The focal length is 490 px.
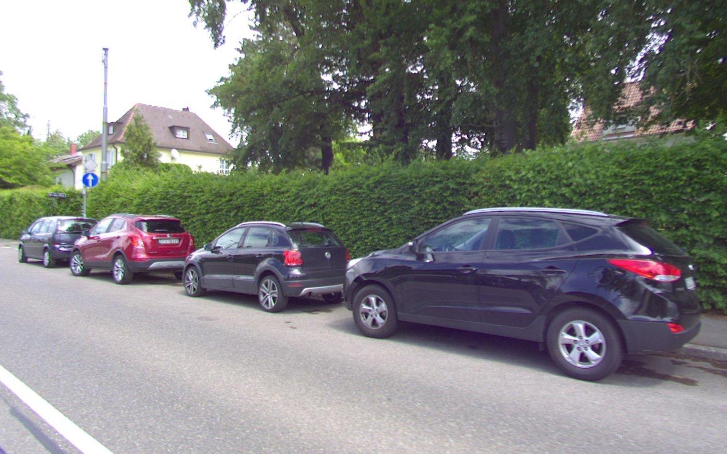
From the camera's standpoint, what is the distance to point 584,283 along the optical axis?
473cm

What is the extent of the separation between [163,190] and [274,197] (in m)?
6.44

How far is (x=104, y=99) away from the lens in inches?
908

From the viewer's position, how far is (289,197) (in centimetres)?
1351

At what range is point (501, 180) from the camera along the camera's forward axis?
9.31m

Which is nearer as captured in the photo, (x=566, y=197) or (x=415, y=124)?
(x=566, y=197)

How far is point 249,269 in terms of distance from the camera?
342 inches

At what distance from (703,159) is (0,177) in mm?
49878

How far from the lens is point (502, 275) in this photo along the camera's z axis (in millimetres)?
5193

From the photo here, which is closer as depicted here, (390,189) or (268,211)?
(390,189)

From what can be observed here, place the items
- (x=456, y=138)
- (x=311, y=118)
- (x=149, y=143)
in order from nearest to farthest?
1. (x=456, y=138)
2. (x=311, y=118)
3. (x=149, y=143)

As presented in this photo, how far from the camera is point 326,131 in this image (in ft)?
76.0

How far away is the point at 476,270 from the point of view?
547 centimetres

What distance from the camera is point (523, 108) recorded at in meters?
12.5

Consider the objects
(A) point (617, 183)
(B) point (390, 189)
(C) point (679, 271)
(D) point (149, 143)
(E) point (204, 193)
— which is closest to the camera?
(C) point (679, 271)

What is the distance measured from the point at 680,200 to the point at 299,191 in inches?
347

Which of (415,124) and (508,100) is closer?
(508,100)

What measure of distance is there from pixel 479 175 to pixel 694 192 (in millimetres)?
3702

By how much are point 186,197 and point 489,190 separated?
439 inches

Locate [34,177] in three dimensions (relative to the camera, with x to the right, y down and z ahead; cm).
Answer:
(-2915, -429, 4427)

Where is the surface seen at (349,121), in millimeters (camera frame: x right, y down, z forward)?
(-569, -4223, 20034)

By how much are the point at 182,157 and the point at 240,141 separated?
20487 millimetres

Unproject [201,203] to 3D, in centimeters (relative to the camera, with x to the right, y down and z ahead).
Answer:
(-532, -76, 1630)
